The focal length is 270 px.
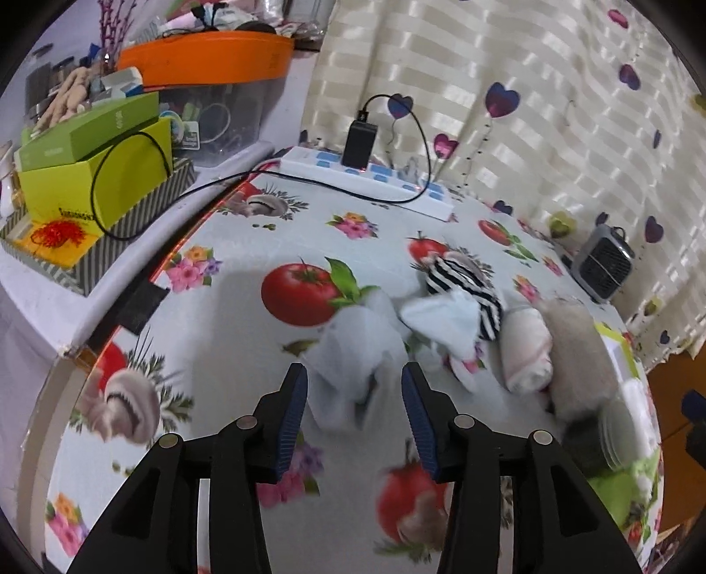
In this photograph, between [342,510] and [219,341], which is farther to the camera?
[219,341]

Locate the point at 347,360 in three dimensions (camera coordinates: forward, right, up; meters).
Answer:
(0.145, -0.003, -0.033)

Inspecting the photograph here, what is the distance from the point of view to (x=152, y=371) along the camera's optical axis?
14.6 centimetres

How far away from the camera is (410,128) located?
1.287ft

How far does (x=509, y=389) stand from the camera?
0.200 meters

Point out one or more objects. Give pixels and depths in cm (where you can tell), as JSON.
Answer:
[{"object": "pale grey cloth", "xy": [349, 375], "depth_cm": 14.3}, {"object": "beige rolled towel", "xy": [578, 358], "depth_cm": 17.9}, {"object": "box", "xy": [617, 352]}, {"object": "desk", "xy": [247, 309], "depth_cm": 19.9}]

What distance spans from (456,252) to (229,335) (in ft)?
0.898

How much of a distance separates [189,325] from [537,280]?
44.3 cm

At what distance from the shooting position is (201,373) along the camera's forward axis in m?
0.158

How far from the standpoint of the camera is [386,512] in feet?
0.417

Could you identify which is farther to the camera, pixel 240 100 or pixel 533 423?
pixel 240 100

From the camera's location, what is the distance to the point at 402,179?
375 millimetres

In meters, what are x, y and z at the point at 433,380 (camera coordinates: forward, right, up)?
(0.198, 0.062, -0.062)

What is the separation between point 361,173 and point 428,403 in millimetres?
342

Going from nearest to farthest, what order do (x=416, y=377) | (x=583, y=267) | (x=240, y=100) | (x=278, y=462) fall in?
1. (x=278, y=462)
2. (x=416, y=377)
3. (x=240, y=100)
4. (x=583, y=267)

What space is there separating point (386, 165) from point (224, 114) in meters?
0.295

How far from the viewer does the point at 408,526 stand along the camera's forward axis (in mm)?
122

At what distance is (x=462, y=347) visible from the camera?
0.602ft
